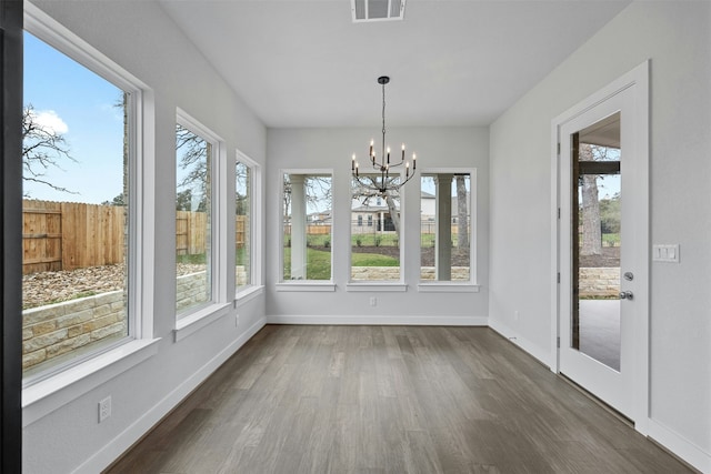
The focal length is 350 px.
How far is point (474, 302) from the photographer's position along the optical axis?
4973mm

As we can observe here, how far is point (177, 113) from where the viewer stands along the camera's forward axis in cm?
268

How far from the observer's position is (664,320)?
210 centimetres

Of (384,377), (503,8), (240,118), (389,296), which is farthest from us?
(389,296)

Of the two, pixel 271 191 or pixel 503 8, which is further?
pixel 271 191

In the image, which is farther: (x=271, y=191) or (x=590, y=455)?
(x=271, y=191)

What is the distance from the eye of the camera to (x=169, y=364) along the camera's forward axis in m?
2.52

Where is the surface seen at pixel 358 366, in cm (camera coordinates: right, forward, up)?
(3, 337, -126)

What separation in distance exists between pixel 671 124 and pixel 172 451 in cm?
352

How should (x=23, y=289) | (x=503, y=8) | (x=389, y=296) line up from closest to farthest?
(x=23, y=289) < (x=503, y=8) < (x=389, y=296)

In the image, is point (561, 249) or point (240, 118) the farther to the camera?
point (240, 118)

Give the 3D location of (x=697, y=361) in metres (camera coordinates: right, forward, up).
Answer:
(1.86, 1.90, -0.68)

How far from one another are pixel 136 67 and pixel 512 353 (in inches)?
164

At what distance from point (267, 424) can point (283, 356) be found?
1.32 m

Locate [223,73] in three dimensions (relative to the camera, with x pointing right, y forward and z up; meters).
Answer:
(-1.27, 3.37, 1.58)

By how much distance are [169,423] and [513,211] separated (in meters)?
3.98

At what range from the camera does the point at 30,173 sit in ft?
5.26

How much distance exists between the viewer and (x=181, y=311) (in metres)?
2.91

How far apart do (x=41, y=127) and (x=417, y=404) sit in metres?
2.82

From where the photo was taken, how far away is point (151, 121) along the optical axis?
232 centimetres

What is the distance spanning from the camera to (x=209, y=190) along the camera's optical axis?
11.2 ft

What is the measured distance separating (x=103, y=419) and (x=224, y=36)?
2717 mm

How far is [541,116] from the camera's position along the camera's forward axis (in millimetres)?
3551
